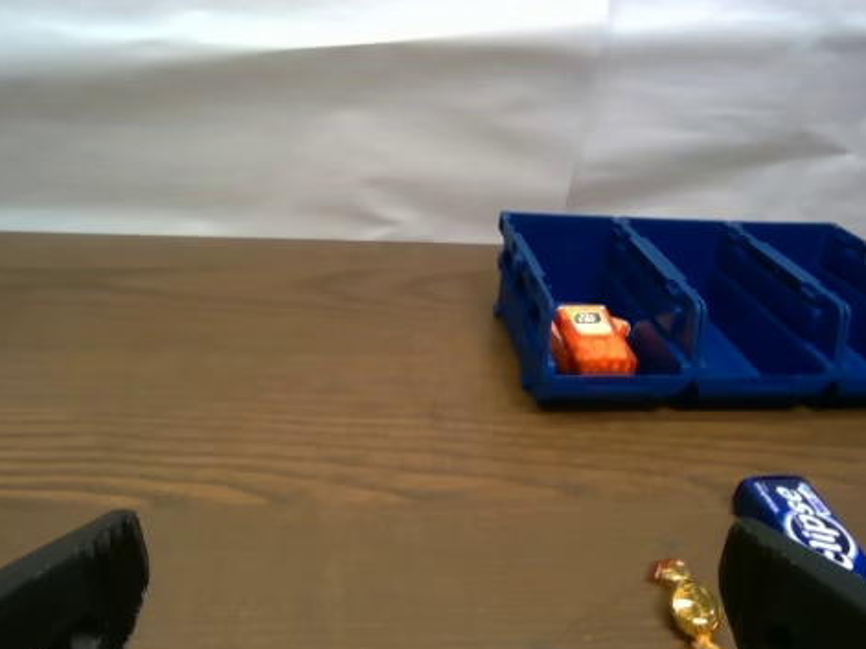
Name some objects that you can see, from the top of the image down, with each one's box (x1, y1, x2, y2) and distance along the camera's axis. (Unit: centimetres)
1. blue plastic bin: [495, 213, 702, 403], 50.0 cm
2. blue plastic bin: [627, 219, 848, 399], 43.6 cm

